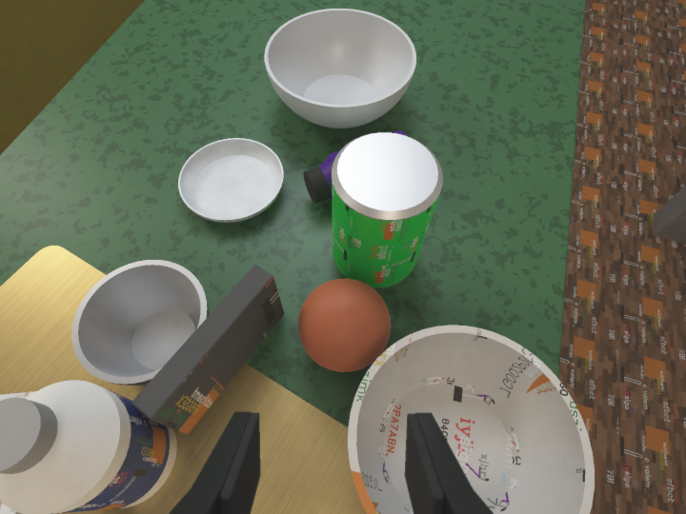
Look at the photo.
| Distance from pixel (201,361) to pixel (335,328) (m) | 0.085 |
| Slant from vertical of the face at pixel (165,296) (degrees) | 27 |
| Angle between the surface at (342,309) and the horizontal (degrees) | 6 |
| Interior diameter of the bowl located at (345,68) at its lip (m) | 0.141 |
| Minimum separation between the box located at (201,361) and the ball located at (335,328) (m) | 0.019 |
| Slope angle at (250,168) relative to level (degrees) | 0 |
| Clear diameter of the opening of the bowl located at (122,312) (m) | 0.081 |
